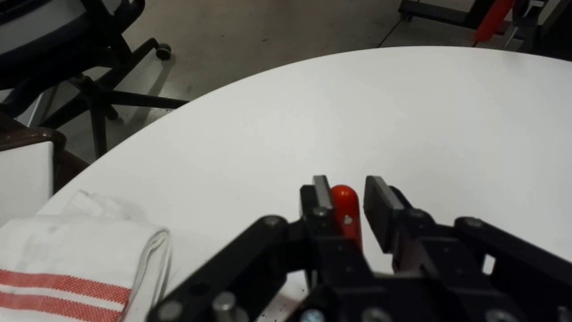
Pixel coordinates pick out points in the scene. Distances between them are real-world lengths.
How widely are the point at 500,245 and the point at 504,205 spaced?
0.692 feet

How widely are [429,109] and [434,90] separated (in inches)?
1.07

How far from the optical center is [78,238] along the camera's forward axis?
24.9cm

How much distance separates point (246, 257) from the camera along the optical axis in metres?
0.101

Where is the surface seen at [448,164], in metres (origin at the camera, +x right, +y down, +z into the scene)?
(0.152, 0.003, 0.306)

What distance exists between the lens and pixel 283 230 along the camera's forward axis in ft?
0.377

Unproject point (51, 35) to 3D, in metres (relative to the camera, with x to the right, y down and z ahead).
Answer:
(-0.531, -0.284, 0.745)

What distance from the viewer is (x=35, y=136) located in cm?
52.4

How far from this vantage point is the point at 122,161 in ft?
1.103

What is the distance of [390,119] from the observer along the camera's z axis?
33.6cm

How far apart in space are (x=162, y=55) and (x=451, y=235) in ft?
4.901

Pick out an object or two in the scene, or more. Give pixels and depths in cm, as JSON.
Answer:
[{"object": "red handle", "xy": [346, 210], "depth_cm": 16.1}]

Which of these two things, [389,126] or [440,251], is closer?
[440,251]

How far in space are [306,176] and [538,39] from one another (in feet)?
1.459

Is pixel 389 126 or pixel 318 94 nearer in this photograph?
pixel 389 126

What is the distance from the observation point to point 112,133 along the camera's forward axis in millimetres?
1313

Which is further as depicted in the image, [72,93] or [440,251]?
[72,93]

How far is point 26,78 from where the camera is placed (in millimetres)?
793
